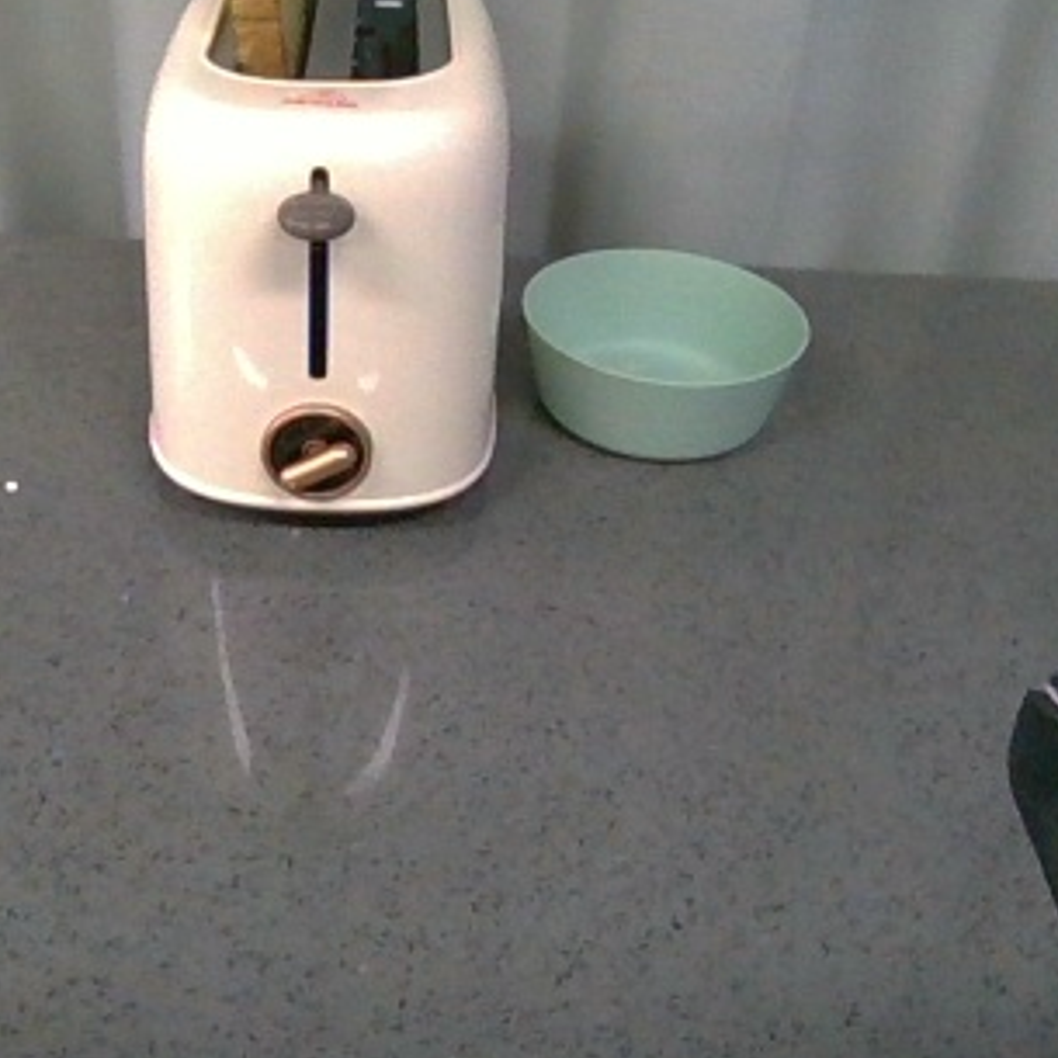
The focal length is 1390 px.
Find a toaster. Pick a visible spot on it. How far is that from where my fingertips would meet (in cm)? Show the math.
Where the fingertips would meet: at (449, 713), depth ~ 10.2 cm
Toaster: at (324, 209), depth ~ 43.7 cm
Forward = object depth - fingertip depth = 43.7 - 10.2 = 33.5 cm
Right of the fingertips ~ -1.0 cm
Down from the fingertips ~ -8.8 cm
Distance = sqrt(forward**2 + right**2 + down**2) = sqrt(33.5**2 + (-1.0)**2 + (-8.8)**2) = 34.7 cm
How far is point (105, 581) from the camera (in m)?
0.505
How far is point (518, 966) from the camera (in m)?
0.366
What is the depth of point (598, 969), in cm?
36.5
